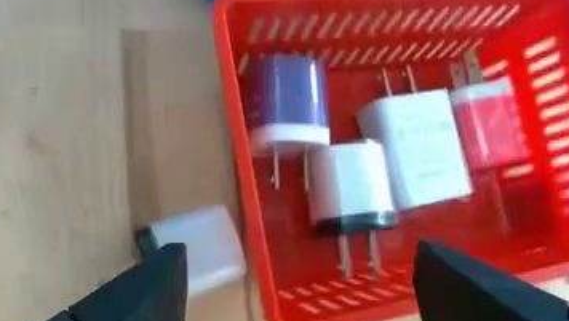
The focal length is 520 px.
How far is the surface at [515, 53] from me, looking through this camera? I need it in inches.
9.2in

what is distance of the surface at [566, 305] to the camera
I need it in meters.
0.076m

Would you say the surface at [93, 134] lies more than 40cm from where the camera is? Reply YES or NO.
NO

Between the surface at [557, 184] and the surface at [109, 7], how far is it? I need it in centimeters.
20.3cm

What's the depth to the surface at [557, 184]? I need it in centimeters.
22.4cm

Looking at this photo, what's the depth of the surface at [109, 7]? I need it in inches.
8.5in

